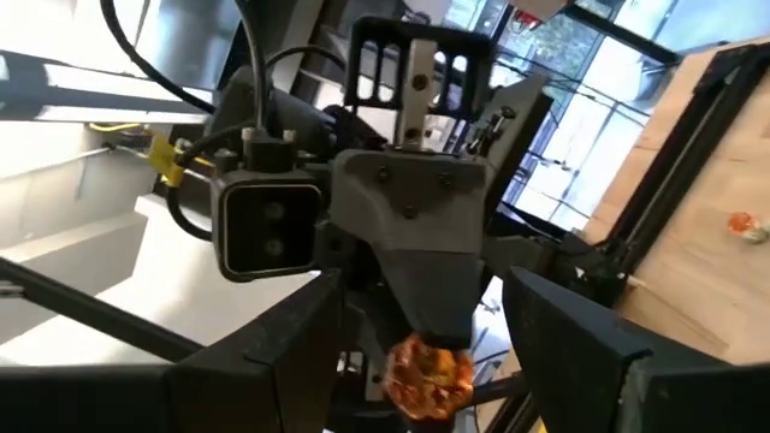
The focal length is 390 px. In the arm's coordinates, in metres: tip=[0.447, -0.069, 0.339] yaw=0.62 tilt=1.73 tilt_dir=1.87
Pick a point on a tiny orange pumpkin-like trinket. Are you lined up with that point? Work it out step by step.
Tiny orange pumpkin-like trinket: at (428, 377)
Going straight down, the gripper lands at: (430, 282)
Offset right in the picture ~ -0.023 m
Offset up in the picture ~ -0.006 m
Picture right, in the arm's axes = (cos(yaw), sin(yaw)) = (cos(0.62), sin(0.62)) = (0.814, 0.581)
Picture up, in the arm's axes = (-sin(yaw), cos(yaw)) = (-0.581, 0.814)
Move = offset right * picture right + offset up * picture up = -0.023 * (0.814, 0.581) + (-0.006) * (-0.581, 0.814) = (-0.015, -0.018) m
Target = tip + move = (0.447, -0.069) + (-0.015, -0.018) = (0.432, -0.087) m
Distance to move = sqrt((-0.015)**2 + (-0.018)**2) = 0.023 m
Lined up (within 0.02 m)? 0.023 >= 0.02, so no
